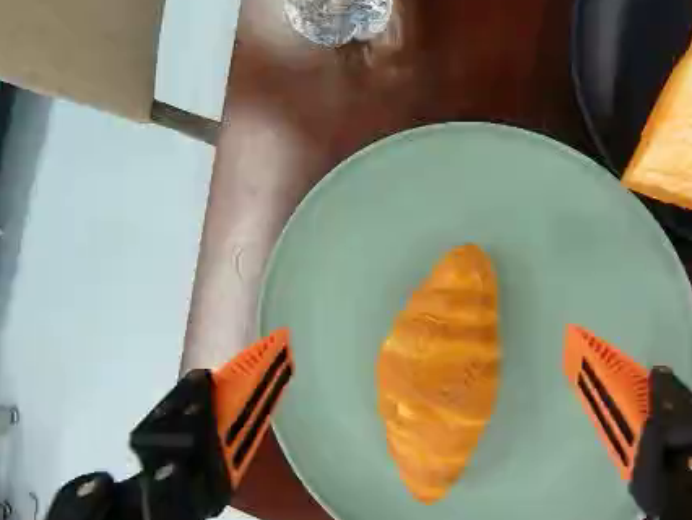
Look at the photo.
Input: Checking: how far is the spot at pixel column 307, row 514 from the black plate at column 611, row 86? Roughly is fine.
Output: 32 cm.
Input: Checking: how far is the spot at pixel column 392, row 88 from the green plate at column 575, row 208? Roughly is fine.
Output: 14 cm.
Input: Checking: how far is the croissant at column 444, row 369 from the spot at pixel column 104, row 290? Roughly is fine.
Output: 156 cm.
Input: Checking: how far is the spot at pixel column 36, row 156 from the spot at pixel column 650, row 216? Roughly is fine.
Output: 201 cm.
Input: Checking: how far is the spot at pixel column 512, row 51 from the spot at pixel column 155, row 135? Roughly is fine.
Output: 140 cm.
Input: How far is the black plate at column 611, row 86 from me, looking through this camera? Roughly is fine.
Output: 18 cm.
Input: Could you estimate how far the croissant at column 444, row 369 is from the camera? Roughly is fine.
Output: 19 cm.
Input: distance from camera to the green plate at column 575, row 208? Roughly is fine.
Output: 19 cm.
